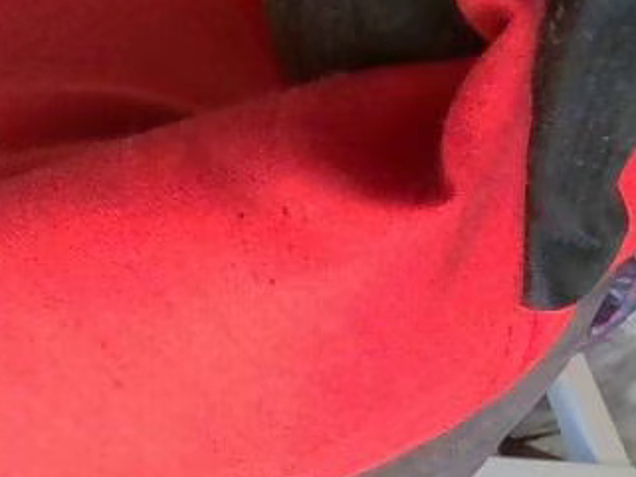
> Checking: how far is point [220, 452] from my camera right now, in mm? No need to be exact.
81
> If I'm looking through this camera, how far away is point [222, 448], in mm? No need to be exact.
80
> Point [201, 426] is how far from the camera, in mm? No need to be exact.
76
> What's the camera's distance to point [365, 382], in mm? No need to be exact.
77
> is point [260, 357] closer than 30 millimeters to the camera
No
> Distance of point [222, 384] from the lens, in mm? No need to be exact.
71
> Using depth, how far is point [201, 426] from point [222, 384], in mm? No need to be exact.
8
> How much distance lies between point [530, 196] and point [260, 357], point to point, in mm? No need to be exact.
27
